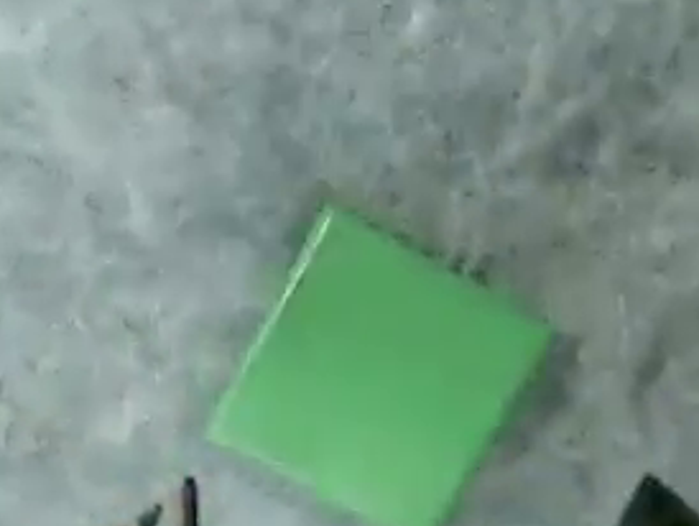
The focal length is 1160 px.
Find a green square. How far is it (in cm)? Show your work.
Position in the image: (381, 374)
Edge pixels: (317, 496), (443, 263)
Size in the image = sqrt((443 - 317)**2 + (496 - 263)**2) = 265 px
Actual size ~ 3.3 cm
Depth = focal length * actual size / size in the image = 1160 * 3.3 / 265 = 14.4 cm
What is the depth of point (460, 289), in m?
0.138
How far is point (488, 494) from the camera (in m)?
0.152
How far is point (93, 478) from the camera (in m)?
0.152
